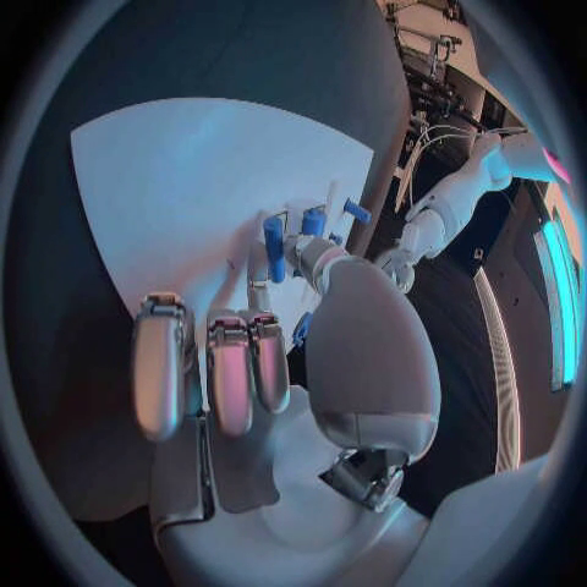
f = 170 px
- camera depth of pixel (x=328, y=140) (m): 0.15
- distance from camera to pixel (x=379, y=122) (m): 0.23
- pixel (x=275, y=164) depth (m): 0.12
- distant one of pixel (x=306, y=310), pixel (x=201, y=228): pixel (x=306, y=310)
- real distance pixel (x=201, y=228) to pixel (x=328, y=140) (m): 0.15
